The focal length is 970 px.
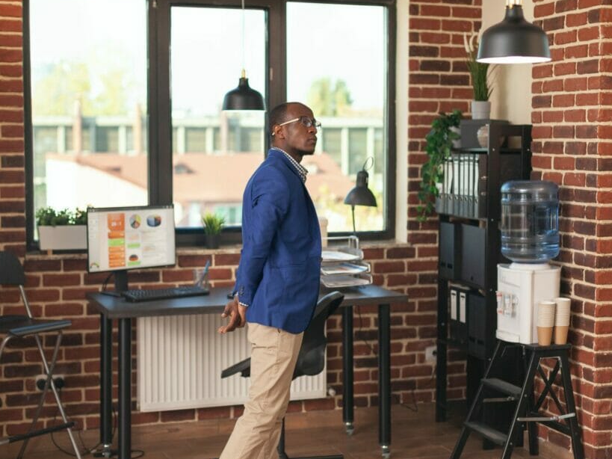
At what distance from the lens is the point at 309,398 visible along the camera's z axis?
5.68m

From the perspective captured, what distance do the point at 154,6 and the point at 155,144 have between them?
2.56ft

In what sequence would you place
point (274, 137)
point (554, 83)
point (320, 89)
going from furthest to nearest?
point (320, 89) > point (554, 83) > point (274, 137)

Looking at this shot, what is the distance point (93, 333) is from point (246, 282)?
1.64 m

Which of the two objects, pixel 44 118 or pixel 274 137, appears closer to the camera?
pixel 274 137

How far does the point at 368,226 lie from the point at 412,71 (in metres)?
0.98

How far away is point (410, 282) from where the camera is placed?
588 centimetres

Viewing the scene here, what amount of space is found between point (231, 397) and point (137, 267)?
38.5 inches

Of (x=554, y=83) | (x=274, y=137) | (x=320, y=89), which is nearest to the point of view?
(x=274, y=137)

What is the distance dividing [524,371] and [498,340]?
250 mm

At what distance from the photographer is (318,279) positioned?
4.13m

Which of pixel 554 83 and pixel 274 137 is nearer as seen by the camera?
pixel 274 137

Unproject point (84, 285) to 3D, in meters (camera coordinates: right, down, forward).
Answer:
(-1.21, 0.30, 5.29)

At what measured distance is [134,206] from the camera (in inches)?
200

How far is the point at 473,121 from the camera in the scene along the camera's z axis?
17.2ft

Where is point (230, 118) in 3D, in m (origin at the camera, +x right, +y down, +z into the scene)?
(-0.44, -0.65, 5.67)

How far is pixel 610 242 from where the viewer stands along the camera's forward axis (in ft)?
15.3

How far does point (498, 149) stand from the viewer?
507 centimetres

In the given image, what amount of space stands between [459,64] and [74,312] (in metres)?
2.70

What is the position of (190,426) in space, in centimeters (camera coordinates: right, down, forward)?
(-66, 112, 548)

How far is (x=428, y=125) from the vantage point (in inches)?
230

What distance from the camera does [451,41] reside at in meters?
5.84

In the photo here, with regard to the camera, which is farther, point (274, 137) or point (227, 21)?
point (227, 21)
